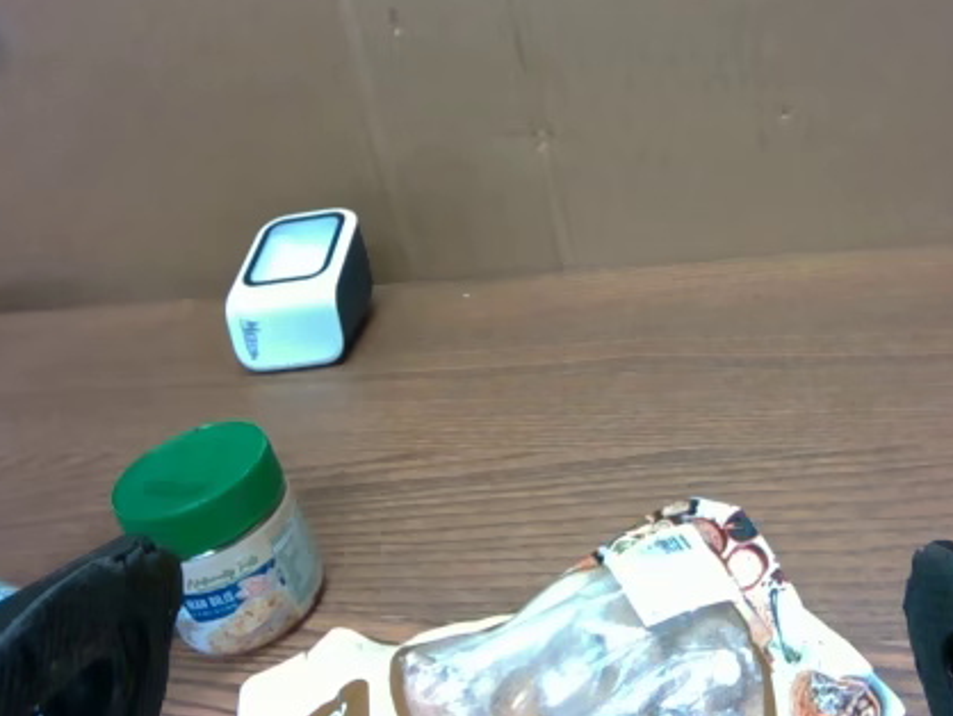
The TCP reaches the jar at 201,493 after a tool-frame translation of 14.5 cm to the left, 12.3 cm down and 16.7 cm forward.
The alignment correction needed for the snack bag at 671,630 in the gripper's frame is 4.0 cm to the right and 14.3 cm down.
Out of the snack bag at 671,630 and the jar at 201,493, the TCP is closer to the snack bag.
